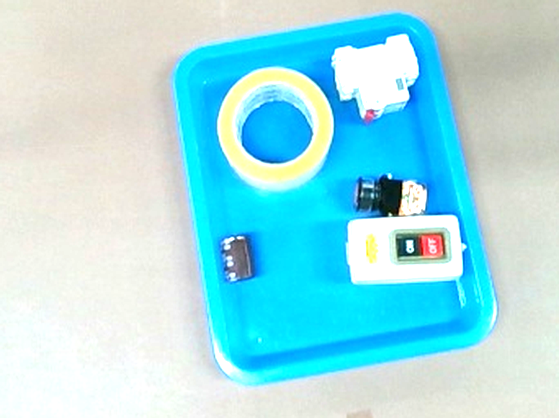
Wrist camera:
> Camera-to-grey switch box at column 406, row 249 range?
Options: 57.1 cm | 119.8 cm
57.1 cm
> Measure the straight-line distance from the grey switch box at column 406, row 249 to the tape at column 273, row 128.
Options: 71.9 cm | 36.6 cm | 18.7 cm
18.7 cm
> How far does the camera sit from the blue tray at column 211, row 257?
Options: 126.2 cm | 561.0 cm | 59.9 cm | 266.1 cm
59.9 cm
